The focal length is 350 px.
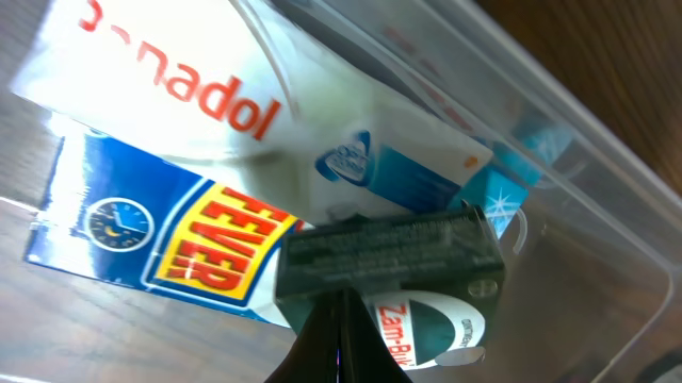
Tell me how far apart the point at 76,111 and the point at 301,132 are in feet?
0.178

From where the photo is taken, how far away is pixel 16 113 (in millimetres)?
125

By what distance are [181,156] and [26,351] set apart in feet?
0.487

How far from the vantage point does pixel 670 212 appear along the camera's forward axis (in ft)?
0.746

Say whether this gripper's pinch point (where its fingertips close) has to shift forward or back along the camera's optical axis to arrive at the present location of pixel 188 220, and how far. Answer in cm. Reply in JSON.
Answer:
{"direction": "forward", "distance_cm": 3.3}

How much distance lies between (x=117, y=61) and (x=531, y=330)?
275mm

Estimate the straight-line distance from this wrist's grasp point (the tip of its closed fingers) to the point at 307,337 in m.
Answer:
0.029

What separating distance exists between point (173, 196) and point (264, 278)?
0.049 meters

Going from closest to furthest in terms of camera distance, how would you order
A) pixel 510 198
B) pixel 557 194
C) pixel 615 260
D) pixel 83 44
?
pixel 83 44 < pixel 510 198 < pixel 557 194 < pixel 615 260

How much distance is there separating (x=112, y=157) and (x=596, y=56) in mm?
220

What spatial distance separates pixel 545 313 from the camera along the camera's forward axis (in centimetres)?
23.5

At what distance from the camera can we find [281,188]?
0.329 feet

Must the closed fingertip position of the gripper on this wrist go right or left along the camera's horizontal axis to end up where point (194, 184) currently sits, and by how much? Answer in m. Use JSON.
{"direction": "left", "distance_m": 0.051}

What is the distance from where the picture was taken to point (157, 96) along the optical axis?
0.083 metres

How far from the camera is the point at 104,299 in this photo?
0.158m

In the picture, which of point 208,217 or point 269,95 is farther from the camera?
point 208,217

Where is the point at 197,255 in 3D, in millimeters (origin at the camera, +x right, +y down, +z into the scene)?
(-54, 26, 133)

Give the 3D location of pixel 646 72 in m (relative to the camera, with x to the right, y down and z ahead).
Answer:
(0.164, -0.063, 0.183)

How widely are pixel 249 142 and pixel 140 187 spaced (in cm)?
5.4

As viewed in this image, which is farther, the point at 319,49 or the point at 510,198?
the point at 510,198

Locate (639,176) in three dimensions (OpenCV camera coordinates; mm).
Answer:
(184, -9, 209)

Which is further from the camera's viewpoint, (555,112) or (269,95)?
(555,112)

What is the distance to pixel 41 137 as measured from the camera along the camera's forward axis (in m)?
0.130

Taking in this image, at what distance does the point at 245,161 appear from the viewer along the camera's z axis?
3.71 inches

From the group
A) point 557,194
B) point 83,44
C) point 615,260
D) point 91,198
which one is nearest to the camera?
point 83,44

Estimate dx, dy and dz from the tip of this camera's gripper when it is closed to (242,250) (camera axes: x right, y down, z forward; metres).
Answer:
(-0.038, -0.011, 0.042)

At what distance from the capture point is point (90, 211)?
0.118 meters
